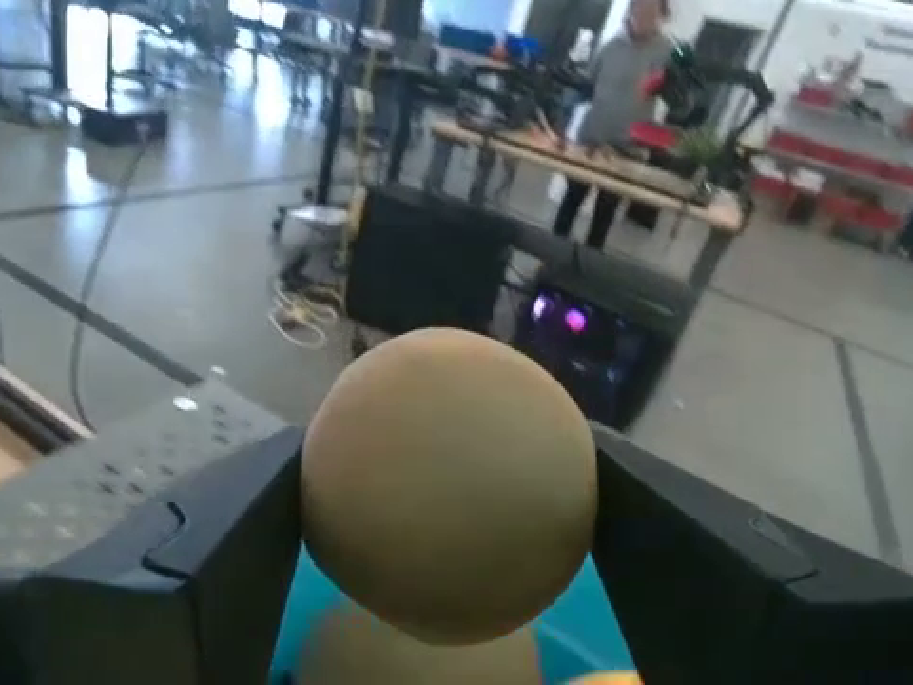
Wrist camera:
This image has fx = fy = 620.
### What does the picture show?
A gripper holds a round, tan-green object above a blue container, with a workshop-like room and a person standing at a table in the background.

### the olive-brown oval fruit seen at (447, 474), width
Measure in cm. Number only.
4.3

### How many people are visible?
One person.

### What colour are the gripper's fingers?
They are dark grey or black.

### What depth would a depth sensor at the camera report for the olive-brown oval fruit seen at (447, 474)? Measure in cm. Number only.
8.2

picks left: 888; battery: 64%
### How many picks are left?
888 picks

